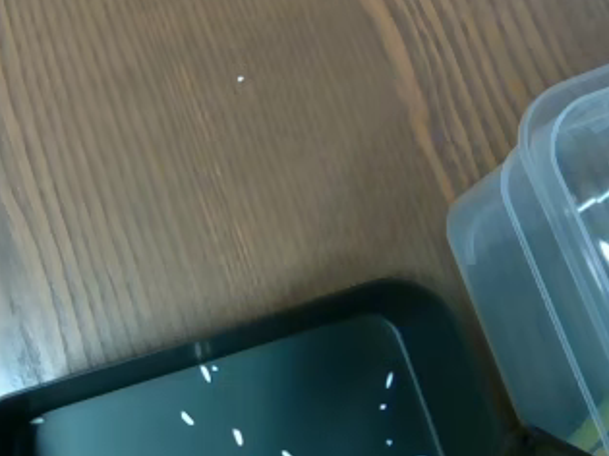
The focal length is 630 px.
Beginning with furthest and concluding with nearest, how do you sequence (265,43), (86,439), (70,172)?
1. (265,43)
2. (70,172)
3. (86,439)

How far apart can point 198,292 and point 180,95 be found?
0.297 feet

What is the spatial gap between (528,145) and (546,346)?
70mm

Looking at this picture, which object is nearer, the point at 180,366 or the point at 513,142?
the point at 180,366

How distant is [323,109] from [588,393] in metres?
0.157

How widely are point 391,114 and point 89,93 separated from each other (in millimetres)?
138

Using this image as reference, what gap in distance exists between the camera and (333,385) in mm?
265

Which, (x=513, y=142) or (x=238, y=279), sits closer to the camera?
(x=238, y=279)

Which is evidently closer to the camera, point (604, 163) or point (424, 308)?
point (424, 308)

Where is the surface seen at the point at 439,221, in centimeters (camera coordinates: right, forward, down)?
(5.8, 29.0, -0.3)

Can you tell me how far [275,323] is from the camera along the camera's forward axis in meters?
0.261

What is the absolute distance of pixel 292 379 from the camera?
26.3cm

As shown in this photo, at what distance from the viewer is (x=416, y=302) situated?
268 mm

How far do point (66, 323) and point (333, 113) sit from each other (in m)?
0.151

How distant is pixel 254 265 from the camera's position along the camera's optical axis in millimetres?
272

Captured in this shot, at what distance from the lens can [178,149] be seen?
0.911 feet

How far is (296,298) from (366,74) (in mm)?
109

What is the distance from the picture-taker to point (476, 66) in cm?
30.8

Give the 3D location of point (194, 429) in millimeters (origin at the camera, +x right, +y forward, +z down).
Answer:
(-45, 252, 83)

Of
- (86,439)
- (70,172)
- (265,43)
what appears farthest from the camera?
(265,43)

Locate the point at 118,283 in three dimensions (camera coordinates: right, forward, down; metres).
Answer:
(-0.080, 0.261, 0.024)

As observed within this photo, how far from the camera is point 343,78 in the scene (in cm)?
29.7

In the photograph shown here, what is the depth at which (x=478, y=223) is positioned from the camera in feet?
0.920
